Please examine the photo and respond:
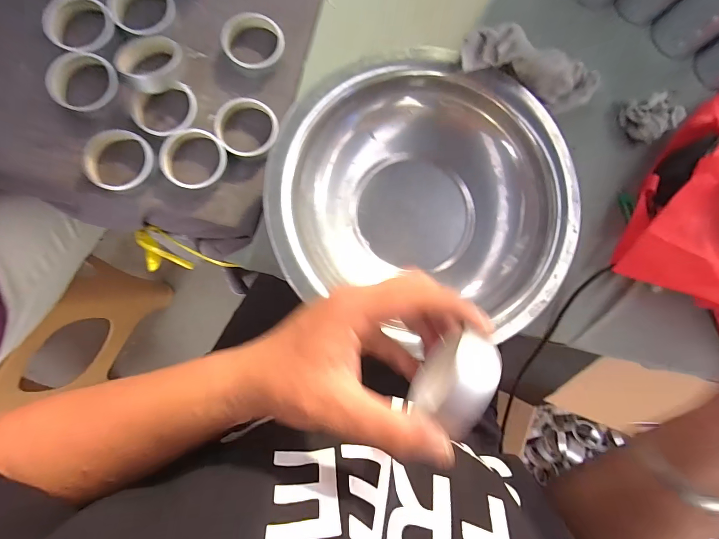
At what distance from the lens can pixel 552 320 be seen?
0.389m

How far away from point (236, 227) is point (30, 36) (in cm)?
29.1

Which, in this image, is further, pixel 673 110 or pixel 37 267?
pixel 37 267

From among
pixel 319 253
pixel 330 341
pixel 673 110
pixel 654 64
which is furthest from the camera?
pixel 654 64

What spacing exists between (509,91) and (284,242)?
0.922 feet

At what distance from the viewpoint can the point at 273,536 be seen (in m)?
0.167

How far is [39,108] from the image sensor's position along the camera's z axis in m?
0.354

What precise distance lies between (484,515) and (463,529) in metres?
0.020

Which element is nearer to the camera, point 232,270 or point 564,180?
point 564,180

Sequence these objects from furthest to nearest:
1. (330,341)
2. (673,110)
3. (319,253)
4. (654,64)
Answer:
(654,64)
(673,110)
(319,253)
(330,341)

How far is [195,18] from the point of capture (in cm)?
37.7

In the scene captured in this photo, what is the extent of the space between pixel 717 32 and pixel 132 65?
2.161ft

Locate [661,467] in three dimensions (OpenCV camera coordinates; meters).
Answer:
(0.219, 0.143, 0.241)

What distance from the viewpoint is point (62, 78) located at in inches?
13.79

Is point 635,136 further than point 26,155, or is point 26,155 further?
point 635,136

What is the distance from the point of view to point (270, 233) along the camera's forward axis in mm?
312

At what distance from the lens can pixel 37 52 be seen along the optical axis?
1.171 feet

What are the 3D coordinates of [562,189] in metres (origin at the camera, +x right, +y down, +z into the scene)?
(0.212, -0.083, 0.348)

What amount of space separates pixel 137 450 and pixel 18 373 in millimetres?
624

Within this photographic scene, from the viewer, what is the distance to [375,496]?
0.674ft

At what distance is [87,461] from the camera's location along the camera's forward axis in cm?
20.9

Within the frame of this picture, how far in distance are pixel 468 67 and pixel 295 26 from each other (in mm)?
211

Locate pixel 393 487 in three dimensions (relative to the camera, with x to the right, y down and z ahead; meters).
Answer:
(0.023, 0.146, 0.223)
